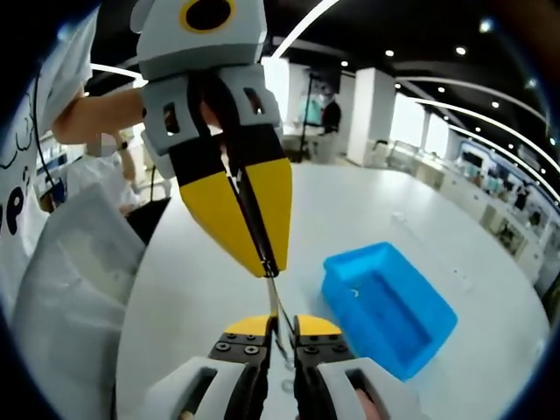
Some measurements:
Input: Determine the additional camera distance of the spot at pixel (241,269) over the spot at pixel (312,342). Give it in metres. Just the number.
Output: 0.197
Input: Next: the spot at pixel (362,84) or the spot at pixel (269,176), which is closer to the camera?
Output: spot at pixel (269,176)
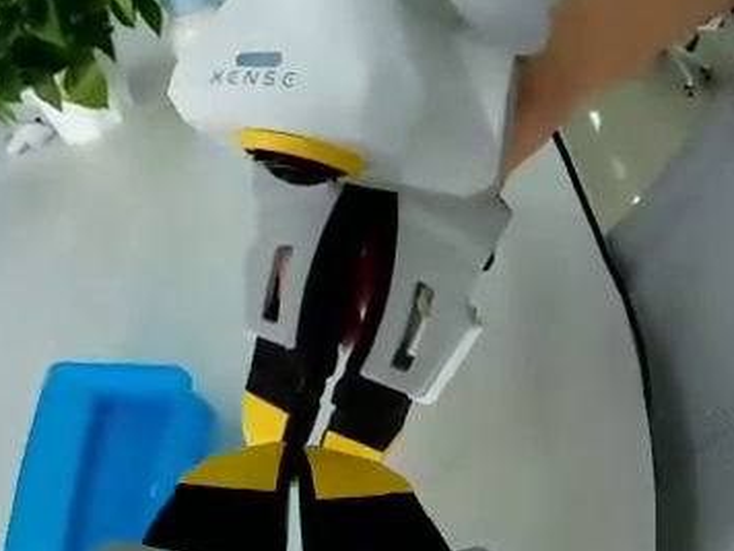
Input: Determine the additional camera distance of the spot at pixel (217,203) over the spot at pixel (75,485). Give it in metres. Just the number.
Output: 0.162
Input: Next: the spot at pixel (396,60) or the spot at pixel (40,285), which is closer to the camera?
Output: spot at pixel (396,60)
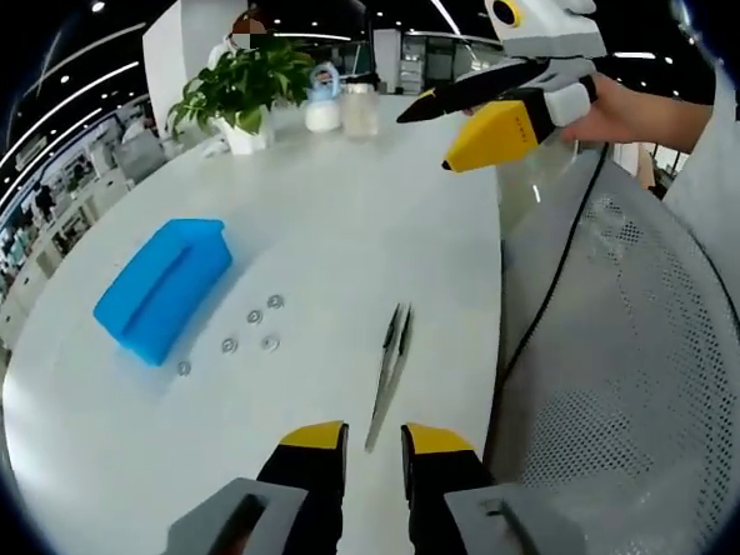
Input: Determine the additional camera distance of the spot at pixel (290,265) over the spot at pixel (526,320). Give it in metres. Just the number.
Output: 0.068
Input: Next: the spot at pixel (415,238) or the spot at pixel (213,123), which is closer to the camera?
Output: spot at pixel (415,238)
